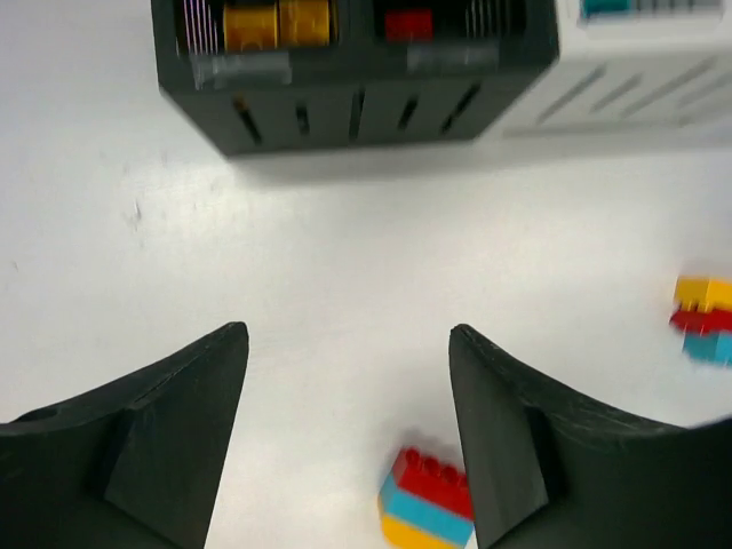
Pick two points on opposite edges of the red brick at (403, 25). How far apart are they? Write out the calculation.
Physical size ~ 3.2 cm
Edges: (384, 26), (431, 24)
Apparent size = sqrt((431 - 384)**2 + (26 - 24)**2) = 47 px
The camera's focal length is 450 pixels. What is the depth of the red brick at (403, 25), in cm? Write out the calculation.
Depth = focal length * physical size / apparent size = 450 * 3.2 / 47 = 30.6 cm
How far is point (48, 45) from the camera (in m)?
0.324
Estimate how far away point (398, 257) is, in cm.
34.0
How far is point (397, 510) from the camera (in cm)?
30.8
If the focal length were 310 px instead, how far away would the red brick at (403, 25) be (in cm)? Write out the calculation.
Depth = focal length * physical size / apparent size = 310 * 3.2 / 47 = 21.1 cm
